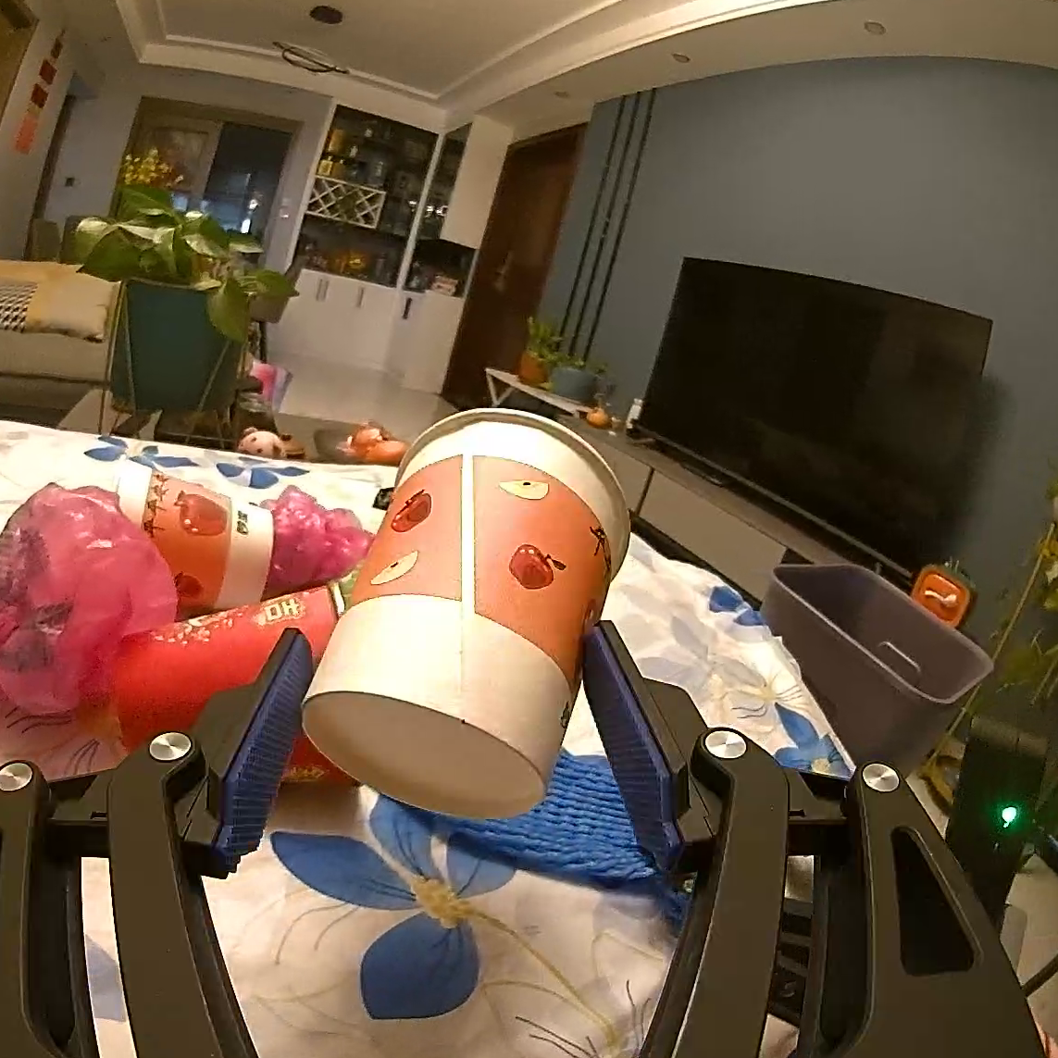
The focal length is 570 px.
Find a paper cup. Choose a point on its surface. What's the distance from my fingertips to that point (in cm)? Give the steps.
Where the fingertips would meet: pixel (449, 645), depth: about 13.1 cm
Paper cup: pixel (470, 594), depth: about 10.2 cm
Forward = object depth - fingertip depth = 10.2 - 13.1 = -2.9 cm
Right of the fingertips: about 0.4 cm
Down from the fingertips: about -1.7 cm
Total distance = sqrt(forward^2 + right^2 + down^2) = sqrt((-2.9)^2 + 0.4^2 + (-1.7)^2) = 3.4 cm
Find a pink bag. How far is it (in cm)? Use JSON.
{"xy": [68, 594], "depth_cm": 15.2}
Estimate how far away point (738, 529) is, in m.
1.662
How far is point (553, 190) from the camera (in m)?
3.564
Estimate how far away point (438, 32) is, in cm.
287.2
